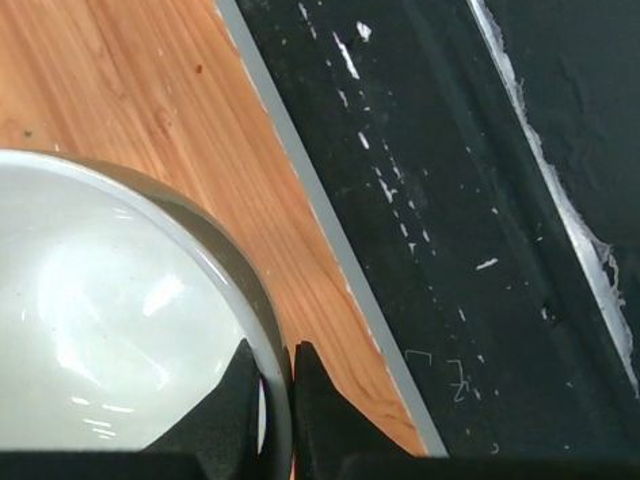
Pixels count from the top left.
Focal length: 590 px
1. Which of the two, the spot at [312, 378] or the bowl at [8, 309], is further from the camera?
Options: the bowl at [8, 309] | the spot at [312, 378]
the bowl at [8, 309]
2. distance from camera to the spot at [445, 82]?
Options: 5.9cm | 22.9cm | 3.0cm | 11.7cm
22.9cm
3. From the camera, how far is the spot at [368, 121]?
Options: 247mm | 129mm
247mm
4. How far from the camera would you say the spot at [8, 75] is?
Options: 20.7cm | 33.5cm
33.5cm
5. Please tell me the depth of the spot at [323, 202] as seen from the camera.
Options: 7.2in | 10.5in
10.5in
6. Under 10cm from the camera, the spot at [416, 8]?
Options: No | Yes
No
